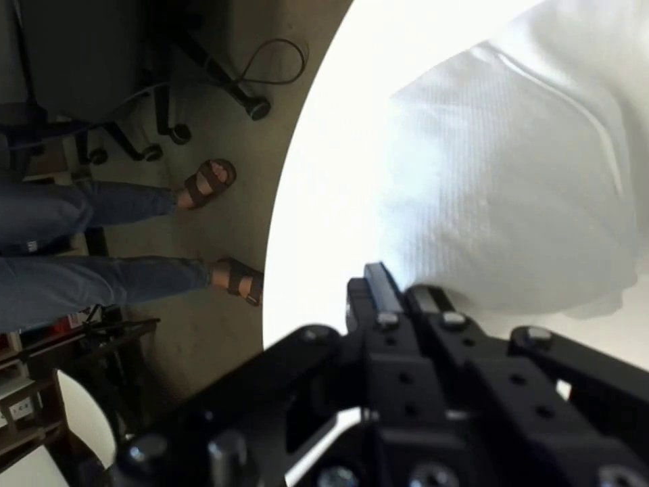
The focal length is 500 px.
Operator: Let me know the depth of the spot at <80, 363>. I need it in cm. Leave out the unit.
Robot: 203.3
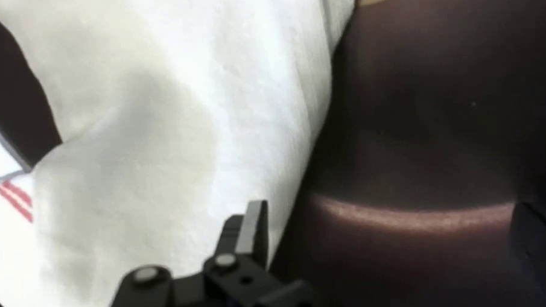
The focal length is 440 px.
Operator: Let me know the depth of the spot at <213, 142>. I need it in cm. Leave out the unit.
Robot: 18.8
